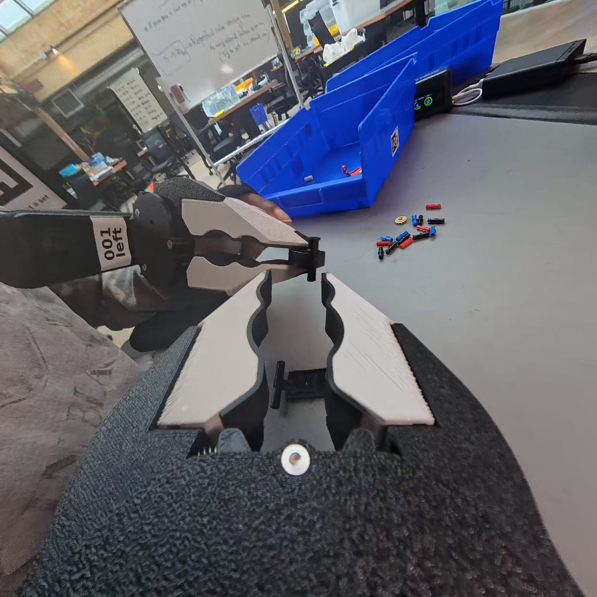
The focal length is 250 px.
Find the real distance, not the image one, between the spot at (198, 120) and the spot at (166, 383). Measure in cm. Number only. 327.0
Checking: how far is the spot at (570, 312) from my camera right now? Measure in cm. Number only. 16.4
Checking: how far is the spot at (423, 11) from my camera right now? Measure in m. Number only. 2.355
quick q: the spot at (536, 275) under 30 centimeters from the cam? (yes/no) Yes.
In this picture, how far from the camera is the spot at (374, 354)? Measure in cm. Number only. 8.2
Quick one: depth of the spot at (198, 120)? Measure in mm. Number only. 2576
